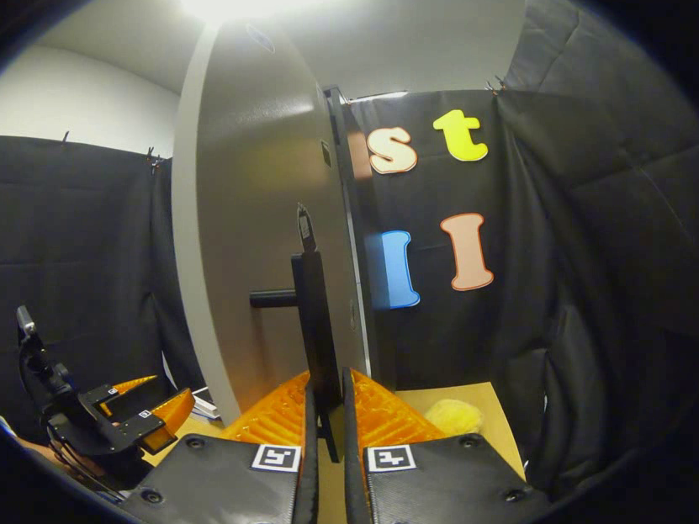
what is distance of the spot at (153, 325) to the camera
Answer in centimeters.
That's 107.5 cm.
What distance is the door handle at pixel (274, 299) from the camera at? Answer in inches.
5.0 in.
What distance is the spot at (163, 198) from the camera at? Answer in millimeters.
Its depth is about 1126 mm.
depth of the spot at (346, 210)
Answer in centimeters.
Approximately 42.1 cm.
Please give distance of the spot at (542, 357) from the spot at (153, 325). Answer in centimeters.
I'd say 176.2 cm.
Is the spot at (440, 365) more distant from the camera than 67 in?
no
